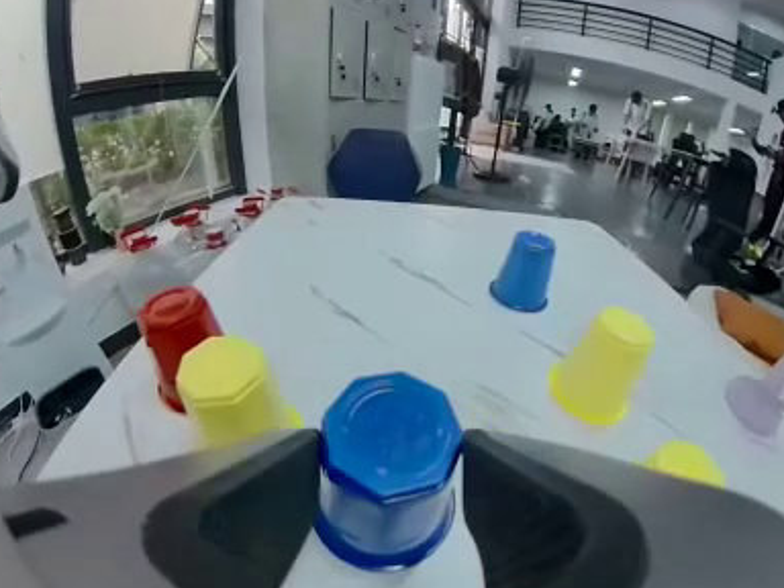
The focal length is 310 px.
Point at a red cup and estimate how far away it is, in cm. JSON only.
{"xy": [176, 319], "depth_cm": 17.6}
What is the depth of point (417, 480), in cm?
9.2
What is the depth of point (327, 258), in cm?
41.5
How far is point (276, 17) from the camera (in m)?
1.206
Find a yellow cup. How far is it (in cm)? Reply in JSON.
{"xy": [593, 380], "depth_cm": 20.6}
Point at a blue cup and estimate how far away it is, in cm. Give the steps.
Position in the image: (521, 286)
Opposite edges: (516, 308), (529, 231)
Apparent size = sqrt((529 - 516)^2 + (308 - 231)^2) = 78 px
Real size: about 8.6 cm
Distance = focal length * real size / apparent size = 310 * 8.6 / 78 = 34.2 cm
